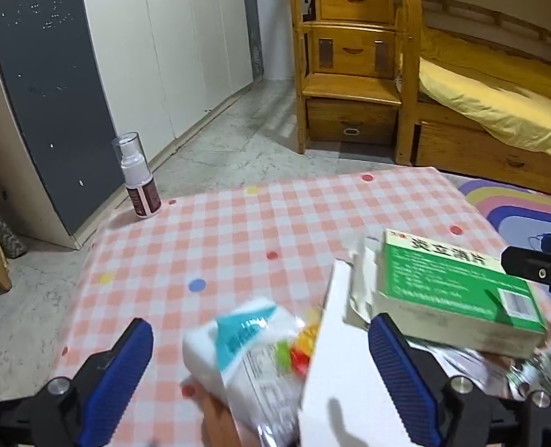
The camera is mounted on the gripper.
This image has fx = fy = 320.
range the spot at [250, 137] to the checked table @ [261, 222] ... 1.315 metres
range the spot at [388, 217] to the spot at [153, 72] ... 1.280 metres
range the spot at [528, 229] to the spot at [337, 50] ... 1.139 metres
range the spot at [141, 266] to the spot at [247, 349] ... 0.169 metres
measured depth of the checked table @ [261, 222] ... 0.319 metres
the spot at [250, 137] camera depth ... 1.554 metres
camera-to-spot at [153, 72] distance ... 1.197 metres
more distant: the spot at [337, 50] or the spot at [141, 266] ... The spot at [337, 50]
